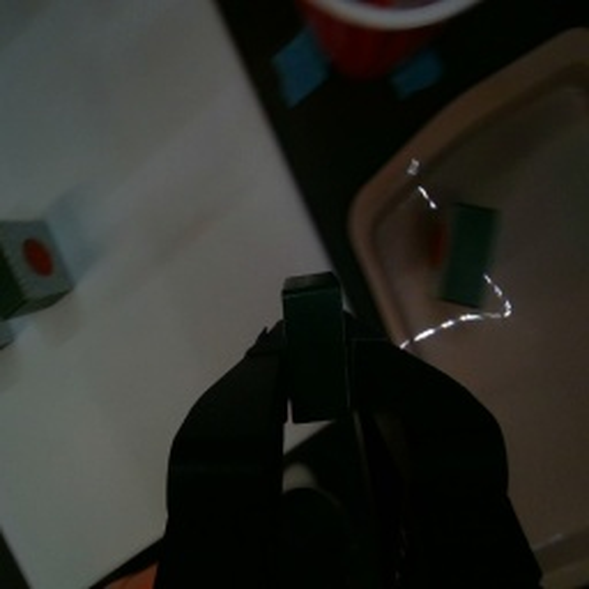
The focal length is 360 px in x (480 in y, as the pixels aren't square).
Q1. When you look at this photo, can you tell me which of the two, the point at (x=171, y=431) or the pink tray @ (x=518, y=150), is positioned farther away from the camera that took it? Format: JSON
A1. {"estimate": "point at (x=171, y=431)"}

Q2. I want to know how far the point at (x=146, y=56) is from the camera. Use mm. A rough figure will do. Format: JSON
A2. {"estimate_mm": 232}

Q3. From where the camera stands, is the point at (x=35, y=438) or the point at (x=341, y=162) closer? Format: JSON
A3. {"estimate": "point at (x=341, y=162)"}

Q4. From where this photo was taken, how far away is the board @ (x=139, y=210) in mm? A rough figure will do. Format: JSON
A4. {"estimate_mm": 241}

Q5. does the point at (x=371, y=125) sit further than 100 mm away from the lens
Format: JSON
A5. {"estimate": true}

